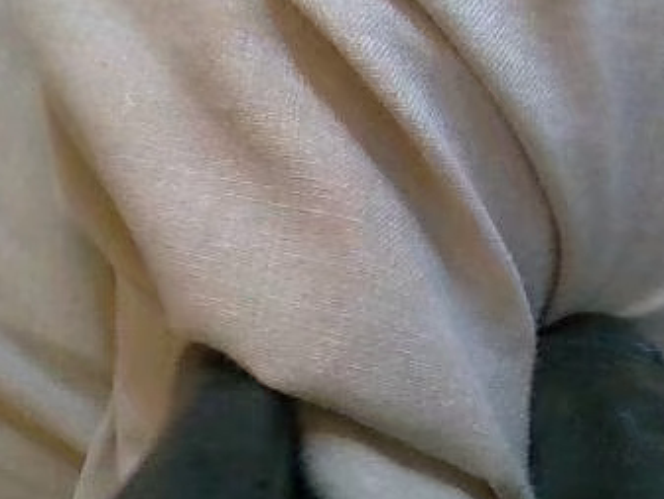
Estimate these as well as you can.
Estimate depth: the surface at [40, 452]. Answer in metres. Leave out the unit. 0.14
What depth does the camera see the surface at [387, 219] at in metres? Leave out the unit. 0.07
The surface at [8, 237] — depth in metres? Leave out the unit. 0.13
How far away does the surface at [381, 99] sit from the point where this was shot in metres? Leave out the unit. 0.07
Need depth of the surface at [274, 334] from the camera. Answer in metres. Leave out the unit. 0.07
Find the distance between the surface at [550, 66] and the camera. Answer in metres. Leave out the unit. 0.07
Now find how far the surface at [40, 452] is from the surface at [550, 66]. Answer in metres. Leave out the unit. 0.11
